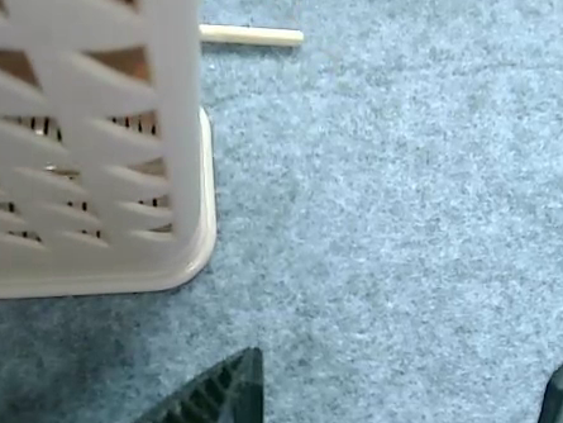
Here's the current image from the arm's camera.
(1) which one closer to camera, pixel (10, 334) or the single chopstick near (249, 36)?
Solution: pixel (10, 334)
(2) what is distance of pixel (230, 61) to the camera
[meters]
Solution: about 0.208 meters
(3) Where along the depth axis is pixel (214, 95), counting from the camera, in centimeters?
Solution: about 20.1 centimeters
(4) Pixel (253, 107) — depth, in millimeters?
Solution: about 201 millimeters
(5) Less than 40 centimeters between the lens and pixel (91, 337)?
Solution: yes
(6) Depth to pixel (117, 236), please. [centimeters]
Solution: about 14.0 centimeters
